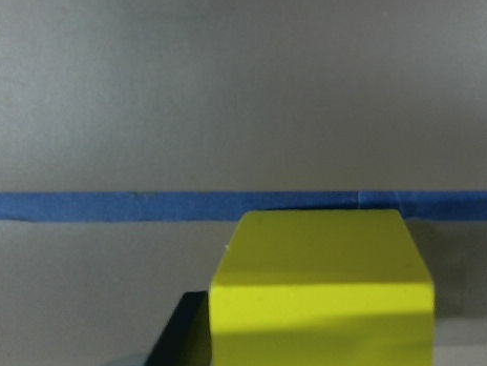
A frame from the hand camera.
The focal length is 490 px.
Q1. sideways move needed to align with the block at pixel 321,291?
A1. 1cm to the left

